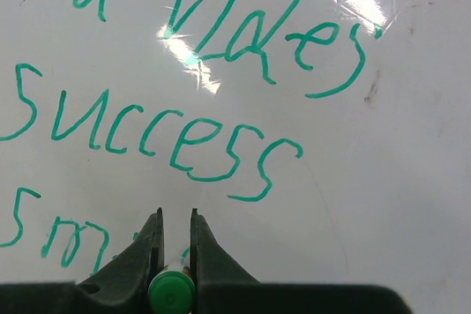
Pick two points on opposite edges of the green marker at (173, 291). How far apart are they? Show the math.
Actual size: about 1.1 cm
Endpoints: (149, 301), (193, 283)
Apparent size = sqrt((193 - 149)^2 + (301 - 283)^2) = 48 px
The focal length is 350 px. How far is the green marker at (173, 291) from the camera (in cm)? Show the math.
Distance = focal length * actual size / apparent size = 350 * 1.1 / 48 = 8.0 cm
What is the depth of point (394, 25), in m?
0.160
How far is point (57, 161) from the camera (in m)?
0.199
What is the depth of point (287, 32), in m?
0.166
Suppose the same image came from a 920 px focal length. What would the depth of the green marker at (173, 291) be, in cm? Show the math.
Distance = focal length * actual size / apparent size = 920 * 1.1 / 48 = 21.1 cm
